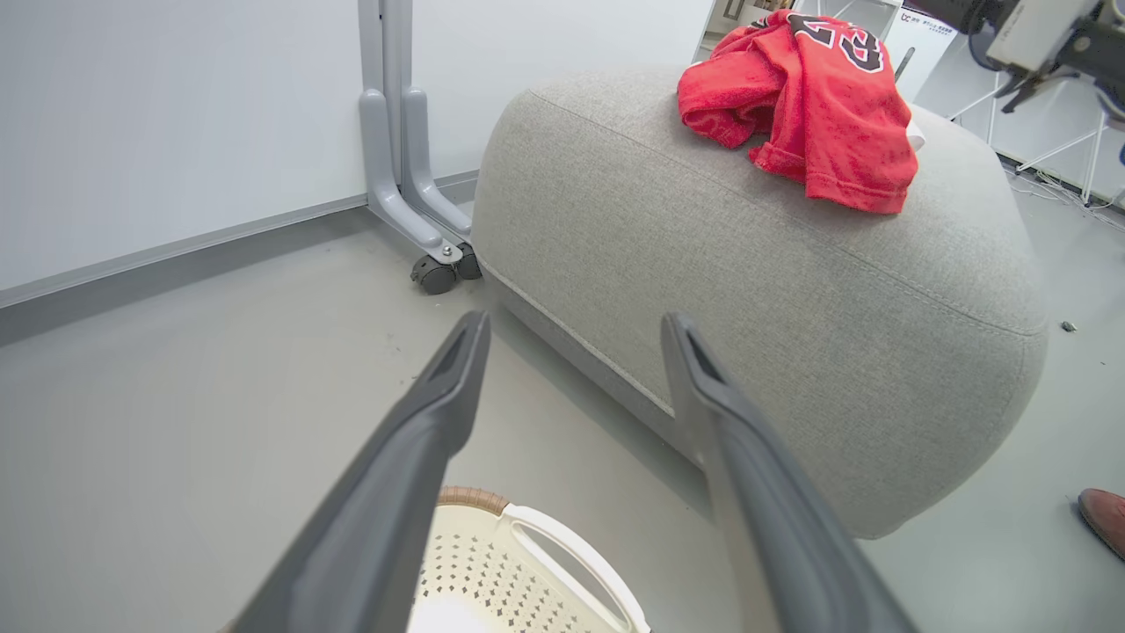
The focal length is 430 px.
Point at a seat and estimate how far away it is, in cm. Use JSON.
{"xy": [792, 309], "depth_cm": 32.3}
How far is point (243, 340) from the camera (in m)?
0.517
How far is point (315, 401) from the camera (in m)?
0.479
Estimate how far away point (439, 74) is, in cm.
66.1
